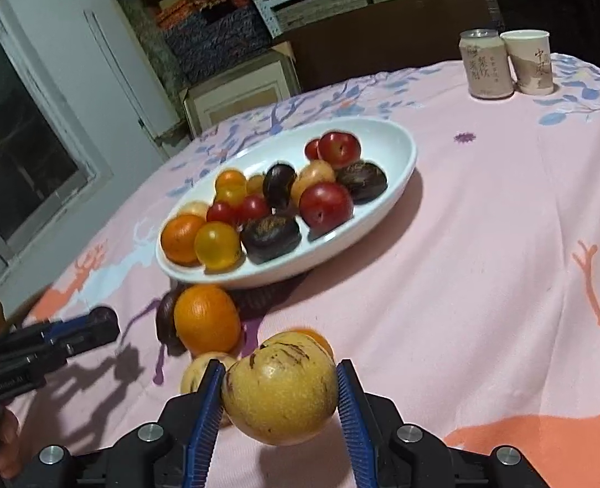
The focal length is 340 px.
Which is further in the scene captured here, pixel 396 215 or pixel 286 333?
pixel 396 215

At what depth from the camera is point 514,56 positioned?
1.084 feet

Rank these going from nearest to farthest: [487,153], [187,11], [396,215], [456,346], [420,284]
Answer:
[456,346] → [420,284] → [396,215] → [487,153] → [187,11]

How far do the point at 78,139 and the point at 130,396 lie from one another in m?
1.479

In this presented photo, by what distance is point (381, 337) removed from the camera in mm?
177

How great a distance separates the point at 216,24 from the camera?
4.569 ft

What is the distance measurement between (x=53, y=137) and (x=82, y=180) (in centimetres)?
25.9

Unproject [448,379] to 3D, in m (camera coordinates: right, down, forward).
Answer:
(0.072, 0.062, 0.142)

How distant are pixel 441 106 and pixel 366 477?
44.9 cm

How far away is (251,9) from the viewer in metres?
1.296

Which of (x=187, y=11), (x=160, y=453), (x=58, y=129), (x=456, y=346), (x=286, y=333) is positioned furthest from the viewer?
(x=187, y=11)

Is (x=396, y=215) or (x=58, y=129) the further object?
(x=58, y=129)

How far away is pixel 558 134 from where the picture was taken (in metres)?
0.256

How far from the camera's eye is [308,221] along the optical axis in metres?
0.247

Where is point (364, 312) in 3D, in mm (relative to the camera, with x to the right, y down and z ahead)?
(38, 39, 195)

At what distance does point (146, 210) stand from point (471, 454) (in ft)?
1.687

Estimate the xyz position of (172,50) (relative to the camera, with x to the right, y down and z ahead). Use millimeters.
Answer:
(-671, -1081, 1559)

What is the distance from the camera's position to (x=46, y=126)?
114.8cm

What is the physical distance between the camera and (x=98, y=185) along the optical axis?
4.334 feet

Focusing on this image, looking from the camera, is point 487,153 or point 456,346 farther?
point 487,153

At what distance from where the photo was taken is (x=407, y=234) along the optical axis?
235 millimetres

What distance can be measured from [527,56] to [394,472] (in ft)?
1.563

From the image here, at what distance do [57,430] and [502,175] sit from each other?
1.439 feet
